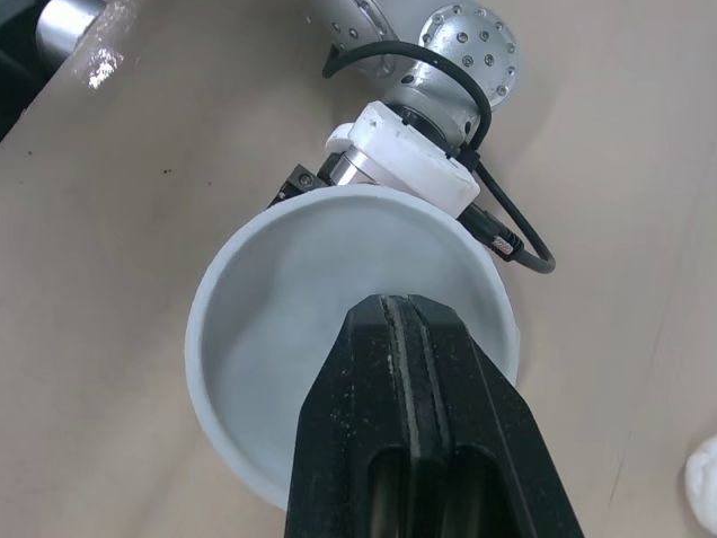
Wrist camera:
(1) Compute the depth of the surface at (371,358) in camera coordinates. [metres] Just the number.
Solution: 0.066
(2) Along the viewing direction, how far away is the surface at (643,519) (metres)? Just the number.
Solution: 0.276
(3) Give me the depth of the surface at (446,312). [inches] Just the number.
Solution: 3.0
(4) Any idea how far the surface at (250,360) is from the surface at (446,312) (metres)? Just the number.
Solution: 0.045
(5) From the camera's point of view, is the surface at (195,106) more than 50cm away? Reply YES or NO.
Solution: NO
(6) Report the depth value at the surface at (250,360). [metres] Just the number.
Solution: 0.096
